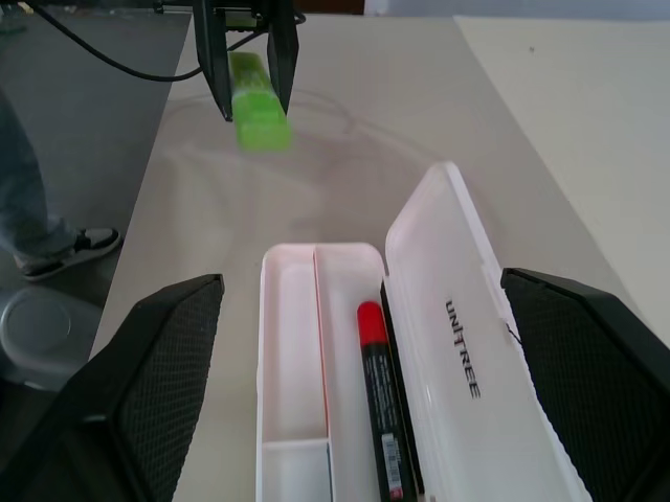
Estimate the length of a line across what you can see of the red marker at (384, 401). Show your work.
Real size ≈ 1.6 cm
Edge pixels: (369, 404), (398, 400)
Size in pixels = √((398 − 369)² + (404 − 400)²) = 29 px
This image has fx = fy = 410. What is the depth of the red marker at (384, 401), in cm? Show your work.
Distance from the camera = focal length × real size / size in pixels = 410 × 1.6 / 29 = 22.6 cm
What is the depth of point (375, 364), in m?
0.242
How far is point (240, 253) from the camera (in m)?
0.307
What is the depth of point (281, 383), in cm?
24.6
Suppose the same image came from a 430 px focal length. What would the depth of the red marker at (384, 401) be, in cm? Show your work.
Distance from the camera = focal length × real size / size in pixels = 430 × 1.6 / 29 = 23.7 cm
